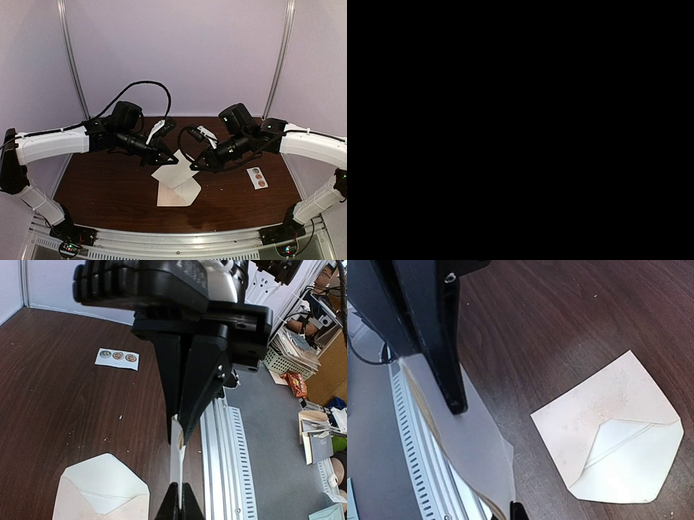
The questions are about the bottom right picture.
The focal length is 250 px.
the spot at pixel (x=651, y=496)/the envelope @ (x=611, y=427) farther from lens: The envelope @ (x=611, y=427).
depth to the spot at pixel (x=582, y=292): 36.4 cm.
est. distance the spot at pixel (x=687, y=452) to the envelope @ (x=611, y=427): 10.2 cm.
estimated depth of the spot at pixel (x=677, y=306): 29.4 cm.
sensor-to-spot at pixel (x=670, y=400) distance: 26.8 cm.
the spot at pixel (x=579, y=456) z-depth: 29.0 cm.
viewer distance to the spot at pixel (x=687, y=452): 24.1 cm.
